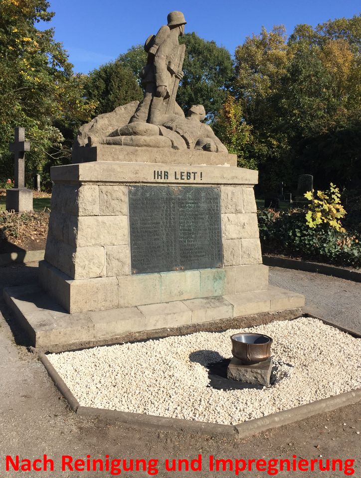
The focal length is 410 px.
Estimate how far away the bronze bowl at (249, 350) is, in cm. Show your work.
Edges: (230, 340), (272, 340)
True span ≈ 39.6 cm
Span in pixels = 272 - 230 = 42 px
Depth = focal length · true span / span in pixels = 410 · 39.6 / 42 = 386.6 cm
